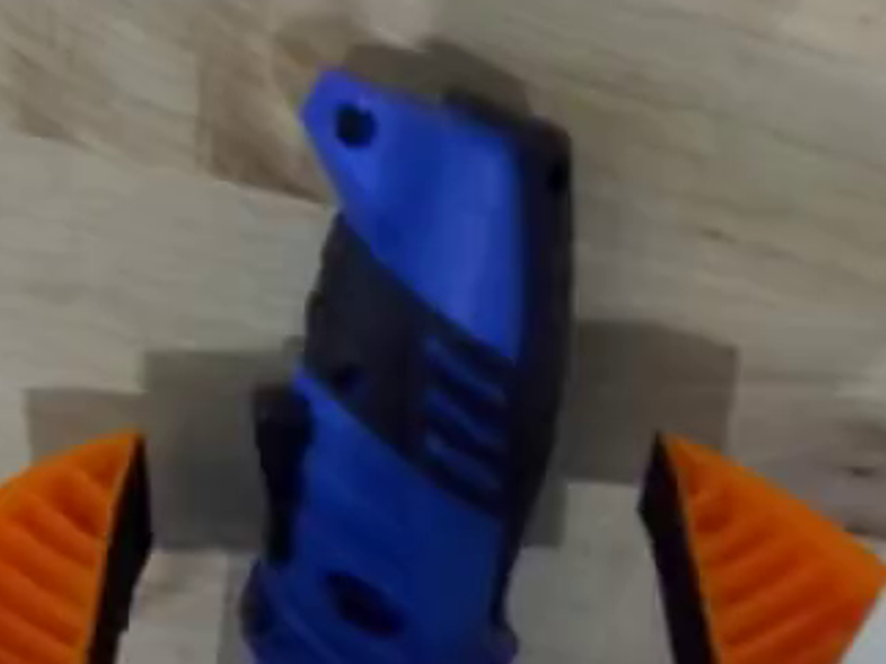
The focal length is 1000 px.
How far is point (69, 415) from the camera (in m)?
0.22
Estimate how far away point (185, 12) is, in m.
0.19
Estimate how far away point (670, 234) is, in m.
0.20
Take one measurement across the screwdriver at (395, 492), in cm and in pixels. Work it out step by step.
Actual size ≈ 5.5 cm
Opposite edges: (264, 472), (529, 514)
Size in pixels = √((529 - 264)² + (514 - 472)²) = 268 px
